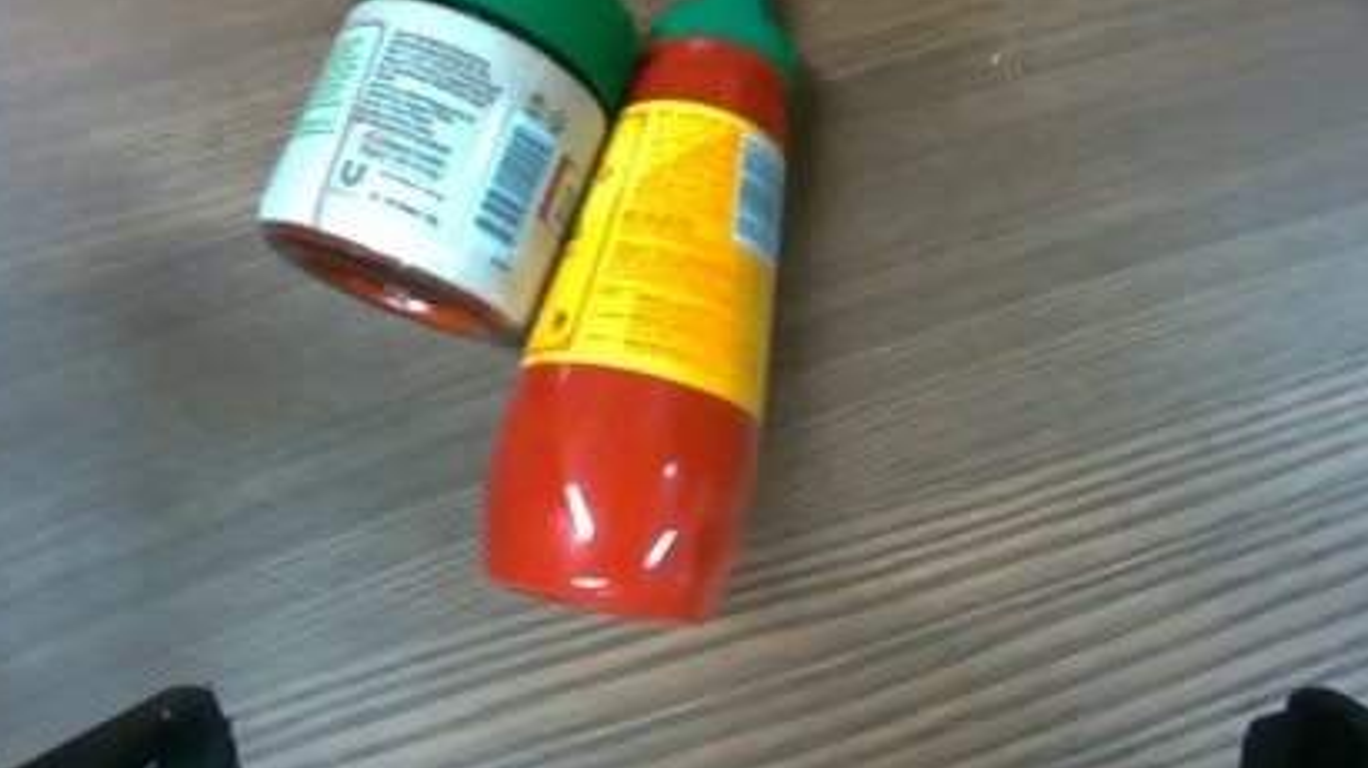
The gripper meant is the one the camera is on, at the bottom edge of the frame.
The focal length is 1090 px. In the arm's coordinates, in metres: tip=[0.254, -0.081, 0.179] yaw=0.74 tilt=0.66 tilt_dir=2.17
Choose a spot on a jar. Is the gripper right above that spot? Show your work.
Jar: at (435, 171)
Where the gripper would land: (676, 636)
Gap right in the image: about -0.056 m
Gap up in the image: about 0.099 m
Image right, in the arm's axes = (cos(yaw), sin(yaw)) = (cos(0.74), sin(0.74)) = (0.738, 0.674)
Image up, in the arm's axes = (-sin(yaw), cos(yaw)) = (-0.674, 0.738)
Move = gap right * image right + gap up * image up = -0.056 * (0.738, 0.674) + 0.099 * (-0.674, 0.738) = (-0.108, 0.035) m
New position = tip + move = (0.254, -0.081) + (-0.108, 0.035) = (0.146, -0.046) m
Distance to move = sqrt((-0.108)^2 + 0.035^2) = 0.114 m
Lined up (within 0.02 m)? 0.114 >= 0.02, so no
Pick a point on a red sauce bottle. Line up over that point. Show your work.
Red sauce bottle: at (628, 442)
Where the gripper would land: (676, 636)
Gap right in the image: about -0.013 m
Gap up in the image: about 0.043 m
Image right, in the arm's axes = (cos(yaw), sin(yaw)) = (cos(0.74), sin(0.74)) = (0.738, 0.674)
Image up, in the arm's axes = (-sin(yaw), cos(yaw)) = (-0.674, 0.738)
Move = gap right * image right + gap up * image up = -0.013 * (0.738, 0.674) + 0.043 * (-0.674, 0.738) = (-0.039, 0.023) m
New position = tip + move = (0.254, -0.081) + (-0.039, 0.023) = (0.215, -0.058) m
Distance to move = sqrt((-0.039)^2 + 0.023^2) = 0.045 m
Lined up to begin with (within 0.02 m)? 0.045 >= 0.02, so no
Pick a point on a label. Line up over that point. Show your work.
Label: at (658, 308)
Where the gripper would land: (676, 636)
Gap right in the image: about -0.008 m
Gap up in the image: about 0.073 m
Image right, in the arm's axes = (cos(yaw), sin(yaw)) = (cos(0.74), sin(0.74)) = (0.738, 0.674)
Image up, in the arm's axes = (-sin(yaw), cos(yaw)) = (-0.674, 0.738)
Move = gap right * image right + gap up * image up = -0.008 * (0.738, 0.674) + 0.073 * (-0.674, 0.738) = (-0.055, 0.048) m
New position = tip + move = (0.254, -0.081) + (-0.055, 0.048) = (0.199, -0.033) m
Distance to move = sqrt((-0.055)^2 + 0.048^2) = 0.073 m
Lined up to begin with (within 0.02 m)? 0.073 >= 0.02, so no
